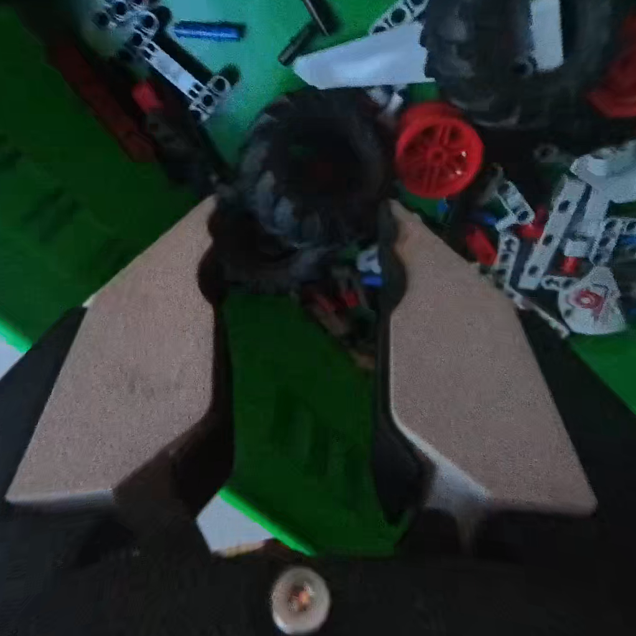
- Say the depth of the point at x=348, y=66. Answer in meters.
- ~0.168 m
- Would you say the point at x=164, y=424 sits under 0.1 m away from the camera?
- yes
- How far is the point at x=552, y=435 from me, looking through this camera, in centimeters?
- ~7.4 cm
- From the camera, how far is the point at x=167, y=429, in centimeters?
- ~7.3 cm
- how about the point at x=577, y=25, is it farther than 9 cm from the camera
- yes
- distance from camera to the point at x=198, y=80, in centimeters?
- ~17.6 cm
